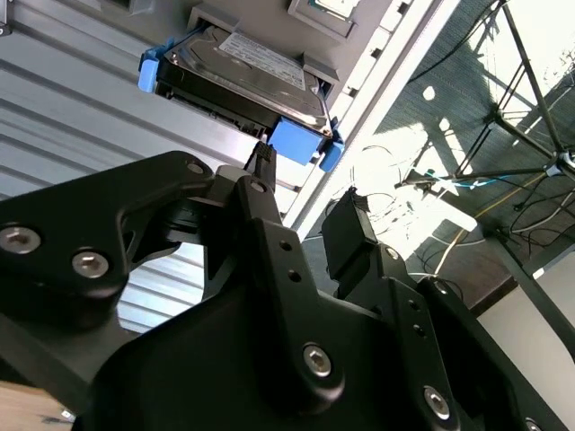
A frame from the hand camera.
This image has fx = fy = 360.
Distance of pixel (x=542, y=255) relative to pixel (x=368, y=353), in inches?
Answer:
51.5 inches
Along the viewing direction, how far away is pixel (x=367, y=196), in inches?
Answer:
53.9 inches
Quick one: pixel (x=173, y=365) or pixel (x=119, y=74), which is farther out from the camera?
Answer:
pixel (x=119, y=74)
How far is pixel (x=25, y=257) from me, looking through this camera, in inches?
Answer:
2.3 inches
